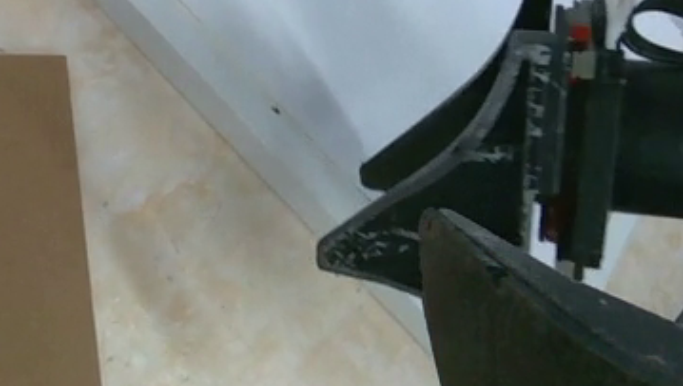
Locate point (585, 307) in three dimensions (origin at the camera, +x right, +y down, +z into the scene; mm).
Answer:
(29, 14, 109)

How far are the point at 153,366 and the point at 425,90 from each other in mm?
237

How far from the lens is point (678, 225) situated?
61.6 cm

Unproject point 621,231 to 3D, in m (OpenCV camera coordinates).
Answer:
(0.173, 0.023, 0.571)

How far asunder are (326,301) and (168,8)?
6.75 inches

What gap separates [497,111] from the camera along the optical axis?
277mm

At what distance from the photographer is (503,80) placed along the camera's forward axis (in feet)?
0.91

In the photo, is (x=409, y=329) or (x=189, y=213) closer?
(x=189, y=213)

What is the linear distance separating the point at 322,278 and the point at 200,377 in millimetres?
86

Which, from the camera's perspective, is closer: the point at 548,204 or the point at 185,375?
the point at 548,204

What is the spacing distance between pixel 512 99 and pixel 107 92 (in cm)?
20.4

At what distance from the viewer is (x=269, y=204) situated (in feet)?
1.42

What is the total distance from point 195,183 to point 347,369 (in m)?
0.12

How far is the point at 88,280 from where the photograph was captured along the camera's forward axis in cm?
36.6

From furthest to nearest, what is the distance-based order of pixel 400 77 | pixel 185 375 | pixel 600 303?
pixel 400 77
pixel 185 375
pixel 600 303

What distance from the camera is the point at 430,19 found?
526mm

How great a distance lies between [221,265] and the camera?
40.9 centimetres

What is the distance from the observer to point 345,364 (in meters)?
0.44

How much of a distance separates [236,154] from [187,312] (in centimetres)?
8.6

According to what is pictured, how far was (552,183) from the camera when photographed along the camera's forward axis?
0.901 ft

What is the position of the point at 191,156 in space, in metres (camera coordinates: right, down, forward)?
(-0.077, -0.018, 0.411)

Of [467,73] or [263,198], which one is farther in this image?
[467,73]

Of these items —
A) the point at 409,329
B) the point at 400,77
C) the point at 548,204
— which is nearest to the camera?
the point at 548,204
